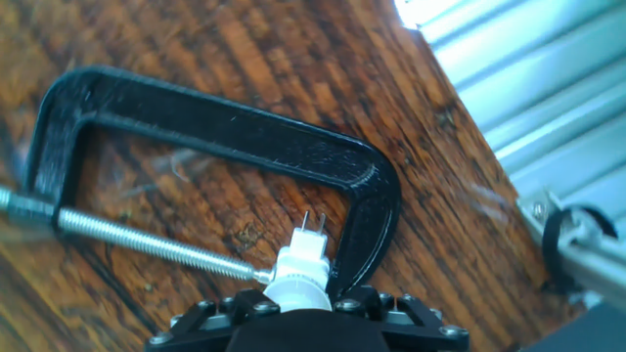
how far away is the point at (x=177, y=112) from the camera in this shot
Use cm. That's 34.9 centimetres.
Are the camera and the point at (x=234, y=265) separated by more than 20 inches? no
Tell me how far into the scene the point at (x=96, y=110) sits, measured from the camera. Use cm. The depth is 34.8 centimetres.
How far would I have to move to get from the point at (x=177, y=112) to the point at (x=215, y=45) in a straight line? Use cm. roughly 6.2 centimetres
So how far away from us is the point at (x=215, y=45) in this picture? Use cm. It's about 35.5 centimetres away.
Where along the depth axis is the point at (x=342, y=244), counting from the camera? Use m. Roughly 0.352 metres.
